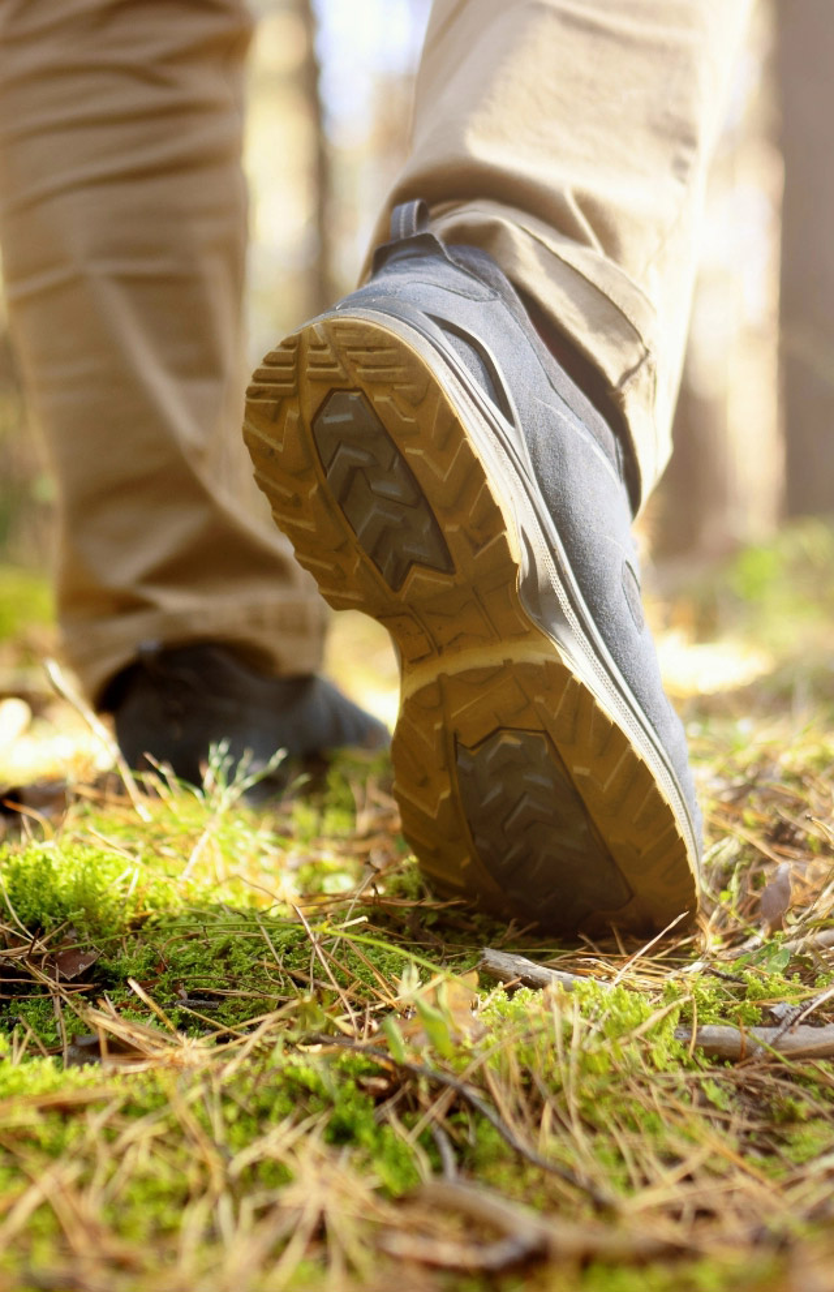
distance from camera to the twig at pixel (472, 1103)? -> around 16.2 inches
Camera distance of the black shoe at pixel (486, 589)? -> around 20.2 inches
checking depth order, the surface at (679, 73) or the surface at (48, 1042) nearer the camera? -> the surface at (48, 1042)
Estimate the true distance between the black shoe at pixel (486, 589) and the twig at pixel (472, 1103). -> around 7.4 inches
